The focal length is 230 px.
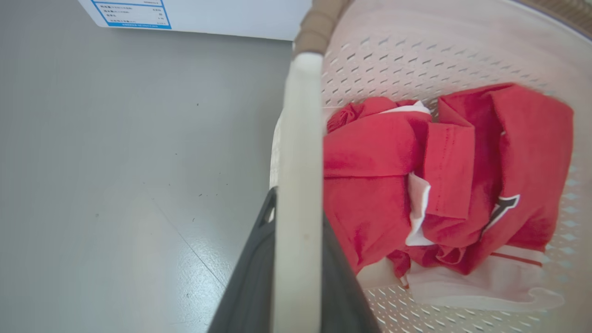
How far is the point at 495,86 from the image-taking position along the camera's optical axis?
0.171 meters

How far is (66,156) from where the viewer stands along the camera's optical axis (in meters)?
0.191

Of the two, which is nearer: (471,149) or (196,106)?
(471,149)

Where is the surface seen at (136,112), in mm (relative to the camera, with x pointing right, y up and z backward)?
(-149, 47, -210)

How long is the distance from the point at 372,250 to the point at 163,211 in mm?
182

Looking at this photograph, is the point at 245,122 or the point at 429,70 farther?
the point at 245,122

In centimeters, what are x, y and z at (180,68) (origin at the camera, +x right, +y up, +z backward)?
(-11.4, 9.3, -22.2)

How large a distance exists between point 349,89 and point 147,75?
0.632 feet

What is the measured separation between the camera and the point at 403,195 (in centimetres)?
15.1

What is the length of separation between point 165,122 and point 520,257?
0.345m

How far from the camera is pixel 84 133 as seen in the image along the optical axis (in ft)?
0.646

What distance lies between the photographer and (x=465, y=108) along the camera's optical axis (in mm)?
178

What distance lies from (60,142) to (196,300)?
18.7cm

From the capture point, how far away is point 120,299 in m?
0.187

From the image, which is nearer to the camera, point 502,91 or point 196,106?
point 502,91

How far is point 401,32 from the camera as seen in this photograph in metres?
0.133

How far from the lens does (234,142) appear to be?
0.222m
